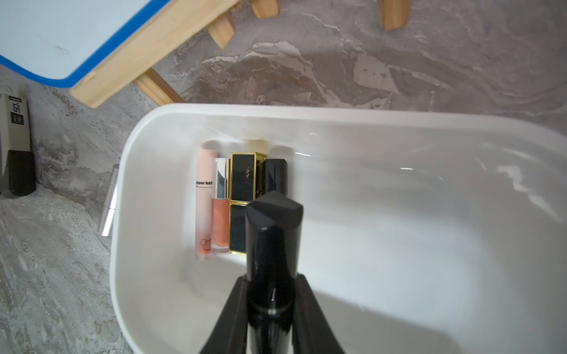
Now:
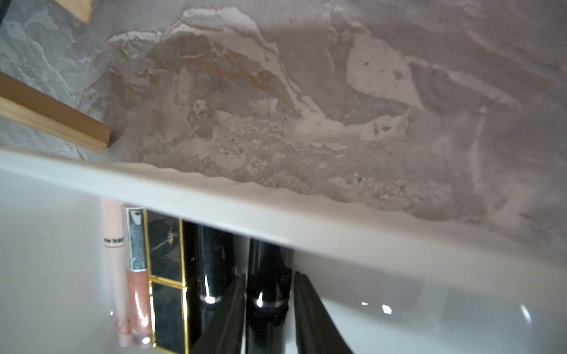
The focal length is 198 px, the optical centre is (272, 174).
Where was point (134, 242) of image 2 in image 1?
[220, 180]
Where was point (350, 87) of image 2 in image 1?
[356, 83]
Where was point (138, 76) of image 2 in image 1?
[220, 83]
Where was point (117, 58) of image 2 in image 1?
[206, 73]
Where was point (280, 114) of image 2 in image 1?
[312, 101]
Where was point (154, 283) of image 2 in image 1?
[233, 205]
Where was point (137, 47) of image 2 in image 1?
[221, 65]
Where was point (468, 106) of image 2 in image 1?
[424, 90]
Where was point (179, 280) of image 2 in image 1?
[250, 199]
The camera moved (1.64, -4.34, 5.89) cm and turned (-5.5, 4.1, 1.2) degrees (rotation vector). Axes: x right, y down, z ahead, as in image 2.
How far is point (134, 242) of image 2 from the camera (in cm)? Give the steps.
Match in image 1: (220, 180)
Lens distortion: small
Without the rotation = (220, 180) rotated by (5.5, -4.1, -1.2) degrees = (204, 162)
Shift in y = 162 - 242 = -80 px
Pixels from centre = 162 - 174 = -12 px
Depth = (focal length * move down - pixels from centre * move ahead) / shift = (198 * (-4.34) - (-12) * 5.89) / (-80) = (-859.32 - (-70.68)) / (-80) = -788.64 / (-80) = 9.9 cm
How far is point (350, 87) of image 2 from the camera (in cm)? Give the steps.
Match in image 1: (356, 83)
Lens distortion: small, but non-square pixels can throw off triangulation
Estimated depth: about 8.7 cm
